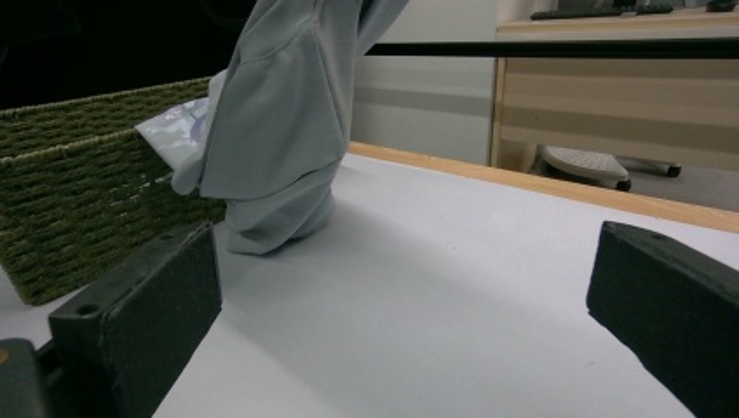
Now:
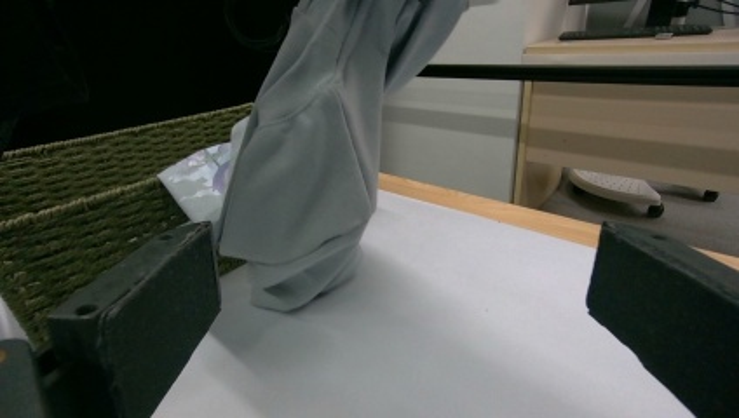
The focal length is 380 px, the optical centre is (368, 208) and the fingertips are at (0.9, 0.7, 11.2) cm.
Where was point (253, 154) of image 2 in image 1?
[236, 88]
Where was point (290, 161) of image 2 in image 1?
[270, 95]
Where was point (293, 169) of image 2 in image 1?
[273, 104]
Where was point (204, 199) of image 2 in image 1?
[182, 148]
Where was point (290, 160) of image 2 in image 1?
[271, 95]
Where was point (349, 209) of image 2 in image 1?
[324, 145]
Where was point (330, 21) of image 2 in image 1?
out of view
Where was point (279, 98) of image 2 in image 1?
[261, 36]
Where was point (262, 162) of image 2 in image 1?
[244, 97]
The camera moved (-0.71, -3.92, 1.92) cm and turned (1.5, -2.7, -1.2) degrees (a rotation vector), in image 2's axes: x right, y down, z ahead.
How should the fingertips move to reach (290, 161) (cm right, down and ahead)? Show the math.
Same point in image 1: (270, 95)
Lens distortion: small
Without the rotation = (270, 95) rotated by (-1.5, 2.7, 1.2) degrees = (292, 105)
Disparity in y = 105 − 161 = -56 px
Pixels from centre = 105 − 208 = -103 px
Depth = (focal length × move down − pixels from centre × move ahead) ÷ disparity = (380 × (-3.92) − (-103) × 1.92) ÷ (-56) = (-1489.6 − (-197.76)) ÷ (-56) = -1291.84 ÷ (-56) = 23.1 cm
Right of the camera = (x − centre x) × depth ÷ focal length = (290 − 368) × 23.1 ÷ 380 = -4.7 cm
Down from the camera = (y − centre y) × depth ÷ focal length = (161 − 208) × 23.1 ÷ 380 = -2.9 cm
From the fingertips = (right, down, depth) − fingertips = (-4.7, -2.9, 23.1) − (0.9, 0.7, 11.2) = (-5.6, -3.6, 11.9) cm
Would the fingertips close on that exact spot? no
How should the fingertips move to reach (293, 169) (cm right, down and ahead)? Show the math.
Same point in image 1: (273, 104)
Lens distortion: small
Without the rotation = (273, 104) rotated by (-1.5, 2.7, 1.2) degrees = (294, 114)
Disparity in y = 114 − 169 = -55 px
Pixels from centre = 114 − 208 = -94 px
Depth = (focal length × move down − pixels from centre × move ahead) ÷ disparity = (380 × (-3.92) − (-94) × 1.92) ÷ (-55) = (-1489.6 − (-180.48)) ÷ (-55) = -1309.12 ÷ (-55) = 23.8 cm
Right of the camera = (x − centre x) × depth ÷ focal length = (293 − 368) × 23.8 ÷ 380 = -4.7 cm
Down from the camera = (y − centre y) × depth ÷ focal length = (169 − 208) × 23.8 ÷ 380 = -2.4 cm
From the fingertips = (right, down, depth) − fingertips = (-4.7, -2.4, 23.8) − (0.9, 0.7, 11.2) = (-5.6, -3.1, 12.6) cm
Would the fingertips close on that exact spot? no
